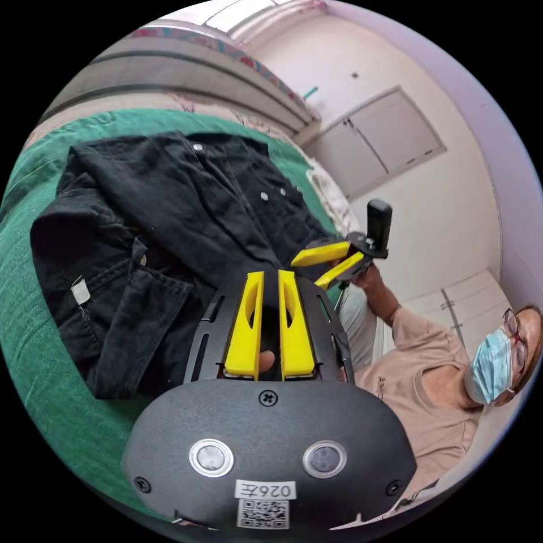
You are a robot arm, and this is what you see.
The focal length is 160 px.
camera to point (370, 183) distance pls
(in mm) Around 1877 mm
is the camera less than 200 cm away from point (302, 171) Yes
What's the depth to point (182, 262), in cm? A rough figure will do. Around 21 cm
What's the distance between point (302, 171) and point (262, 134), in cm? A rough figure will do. Around 31 cm
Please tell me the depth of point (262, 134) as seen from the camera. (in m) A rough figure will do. Around 0.63 m
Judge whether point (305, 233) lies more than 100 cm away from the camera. No
